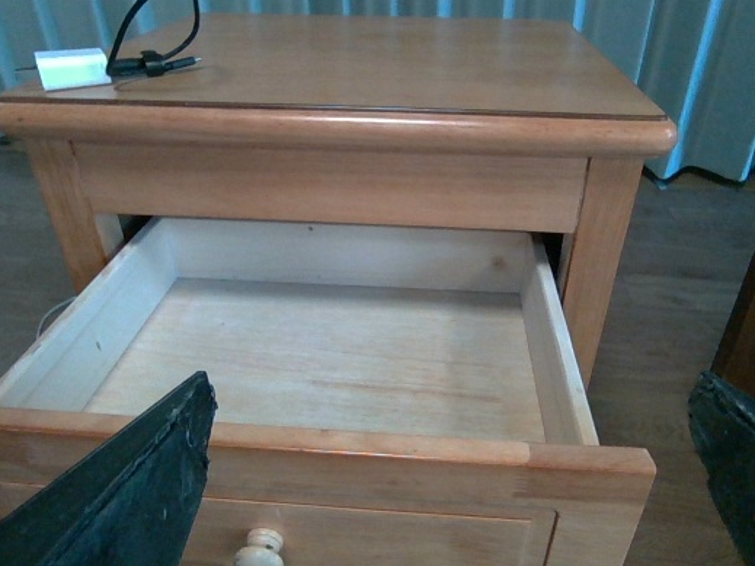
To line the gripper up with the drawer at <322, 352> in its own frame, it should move 67mm to the left and 232mm down.
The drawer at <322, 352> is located 377mm from the end effector's fingertips.
